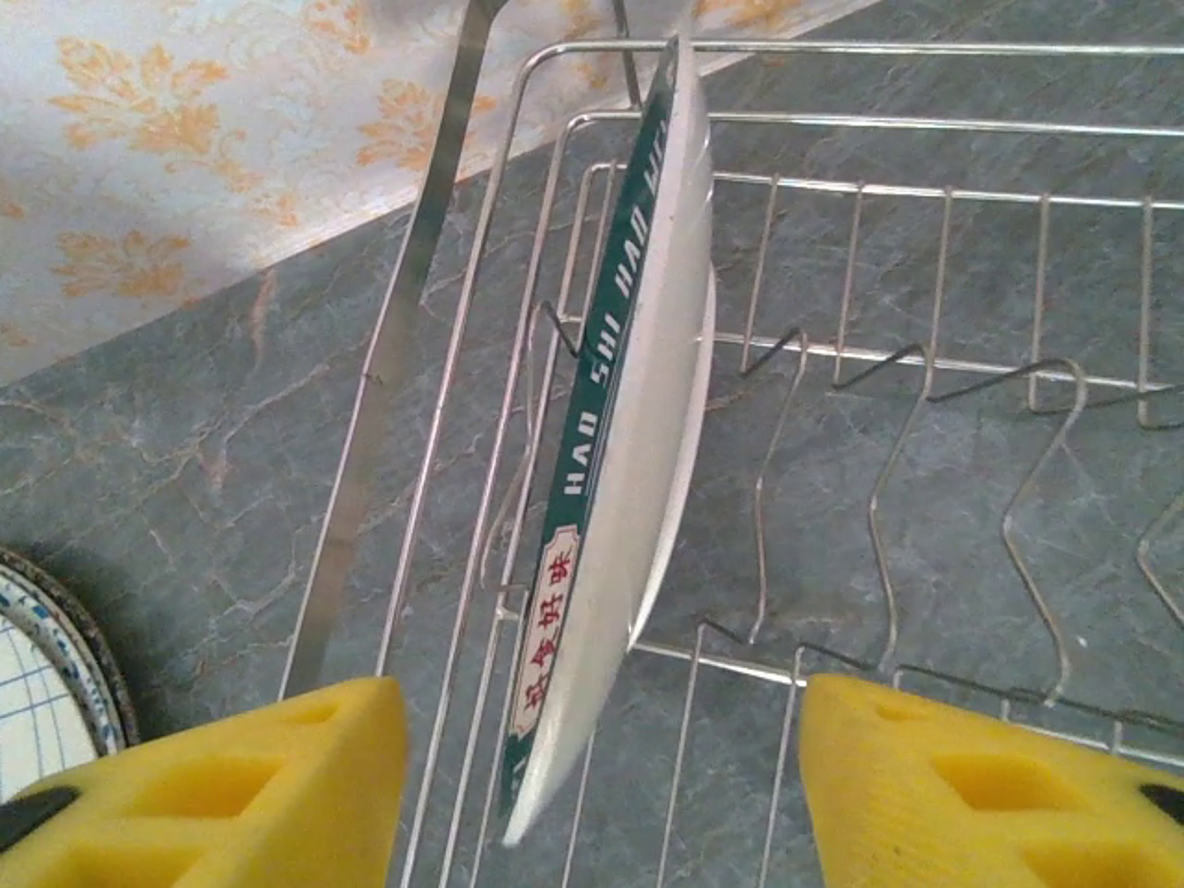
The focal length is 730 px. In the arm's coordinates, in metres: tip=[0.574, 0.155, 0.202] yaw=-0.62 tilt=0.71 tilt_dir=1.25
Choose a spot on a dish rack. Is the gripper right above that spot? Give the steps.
Dish rack: at (948, 433)
Spot straight below the gripper: (721, 639)
Error right in the picture ~ 0.083 m
Error up in the picture ~ 0.071 m
Picture right, in the arm's axes = (cos(yaw), sin(yaw)) = (cos(-0.62), sin(-0.62)) = (0.814, -0.581)
Picture up, in the arm's axes = (-sin(yaw), cos(yaw)) = (0.581, 0.814)
Move = error right * picture right + error up * picture up = 0.083 * (0.814, -0.581) + 0.071 * (0.581, 0.814) = (0.109, 0.010) m
Goal = tip + move = (0.574, 0.155) + (0.109, 0.010) = (0.683, 0.165) m
Length of the move = sqrt(0.109**2 + 0.010**2) = 0.109 m
Lined up (within 0.02 m)? 0.109 >= 0.02, so no
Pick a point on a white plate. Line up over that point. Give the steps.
White plate: at (639, 393)
Spot straight below the gripper: (721, 639)
Error right in the picture ~ 0.005 m, after correcting for the viewing angle (in raw pixels, the point is left of the landing spot)
Error up in the picture ~ 0.043 m
Picture right, in the arm's axes = (cos(yaw), sin(yaw)) = (cos(-0.62), sin(-0.62)) = (0.814, -0.581)
Picture up, in the arm's axes = (-sin(yaw), cos(yaw)) = (0.581, 0.814)
Move = error right * picture right + error up * picture up = 0.005 * (0.814, -0.581) + 0.043 * (0.581, 0.814) = (0.029, 0.032) m
Goal = tip + move = (0.574, 0.155) + (0.029, 0.032) = (0.603, 0.187) m
Length of the move = sqrt(0.029**2 + 0.032**2) = 0.043 m
Lined up already (within 0.02 m)? 0.043 >= 0.02, so no
